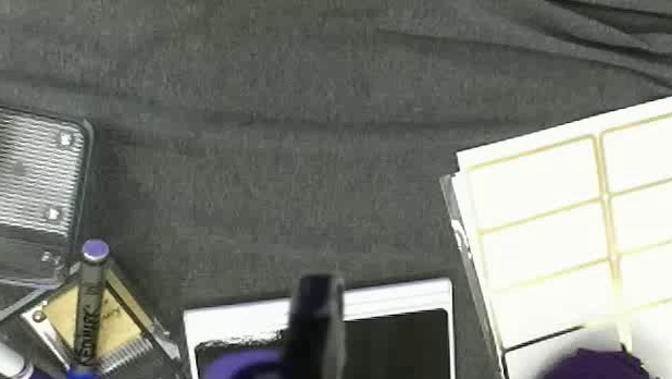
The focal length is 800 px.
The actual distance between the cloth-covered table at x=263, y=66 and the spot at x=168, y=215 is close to 0.123 m.
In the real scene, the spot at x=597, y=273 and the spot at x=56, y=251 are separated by 0.401 m, point to point.
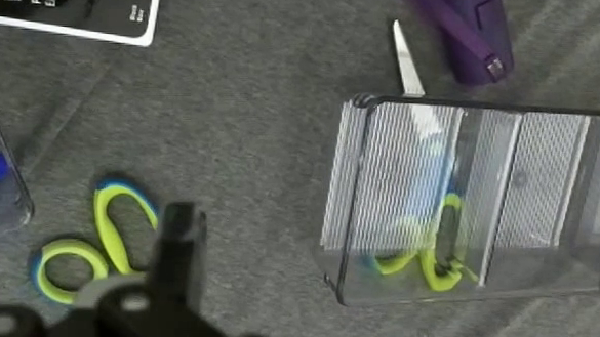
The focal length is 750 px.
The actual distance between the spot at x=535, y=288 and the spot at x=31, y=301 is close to 0.366 m.
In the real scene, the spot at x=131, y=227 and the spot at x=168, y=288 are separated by 0.356 m, point to point.
